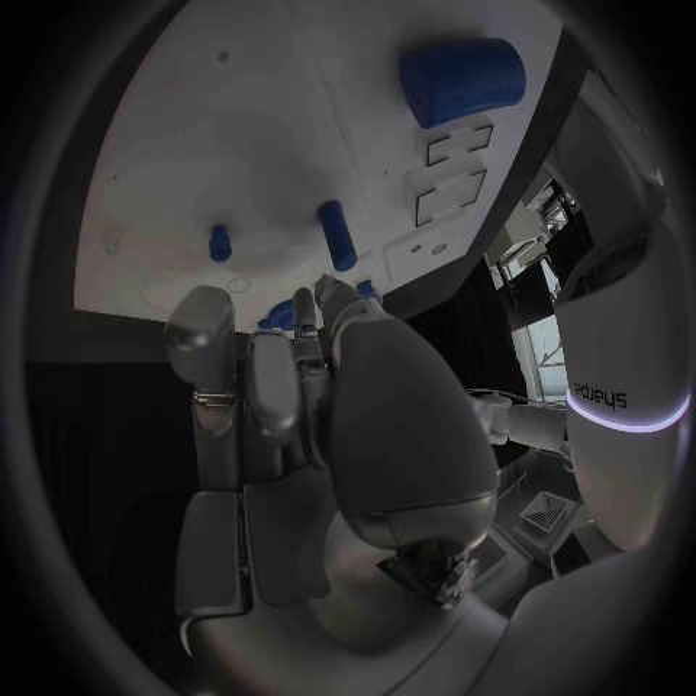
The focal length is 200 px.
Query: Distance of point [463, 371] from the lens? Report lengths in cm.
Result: 150.9cm
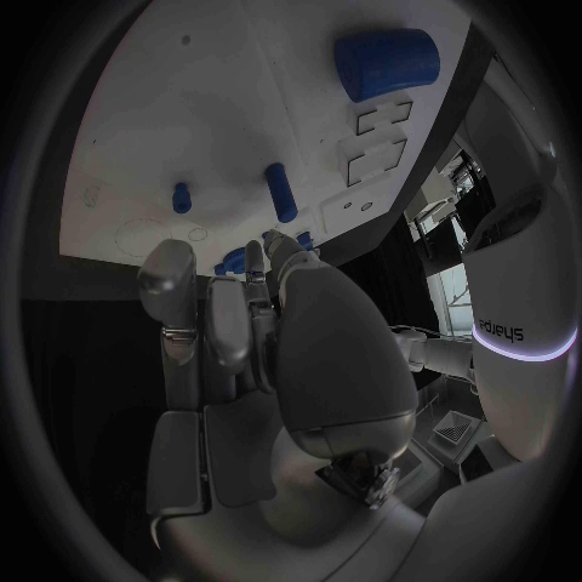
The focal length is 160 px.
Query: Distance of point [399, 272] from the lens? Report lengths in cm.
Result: 140.3cm
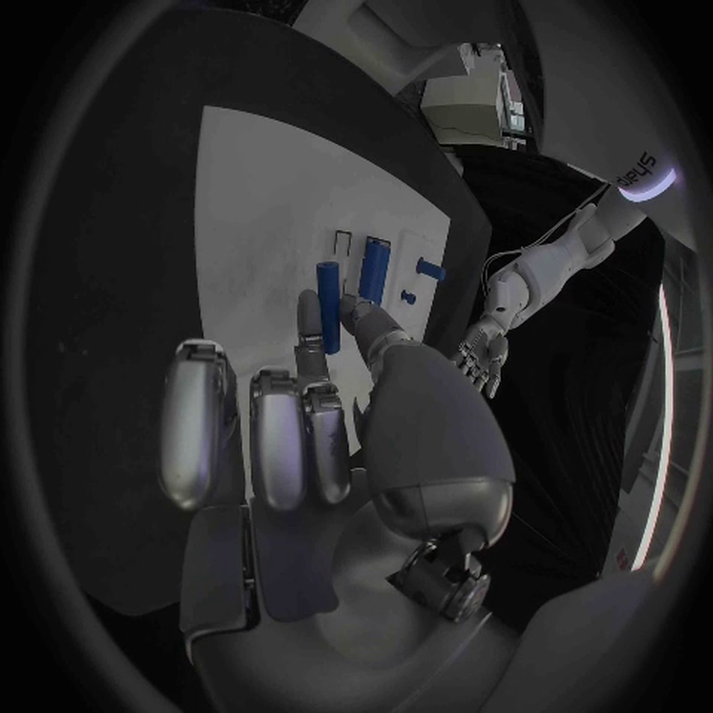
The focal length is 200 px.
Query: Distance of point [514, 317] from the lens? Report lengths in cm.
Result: 34.7cm
